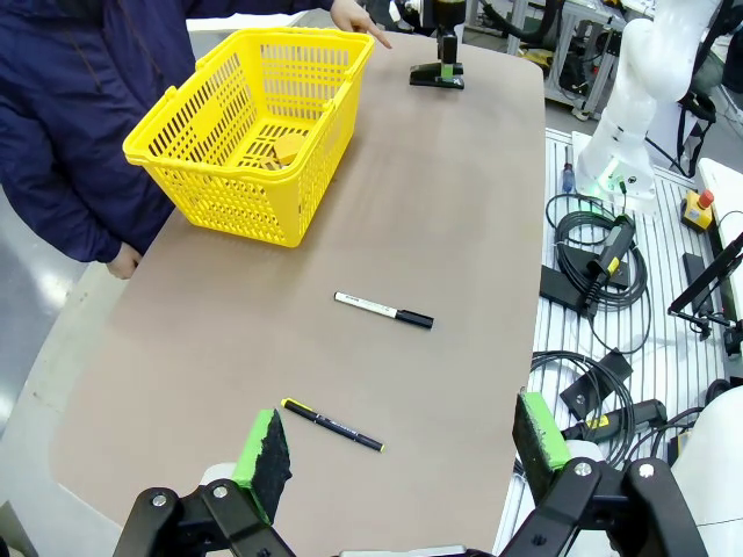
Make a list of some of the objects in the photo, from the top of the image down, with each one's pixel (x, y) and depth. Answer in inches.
- yellow plastic basket: [206, 143]; 24.3 in
- yellow block: [287, 146]; 27.0 in
- blue screwdriver: [568, 175]; 34.8 in
- white marker with black cap: [406, 316]; 21.5 in
- black marker with yellow: [289, 404]; 19.2 in

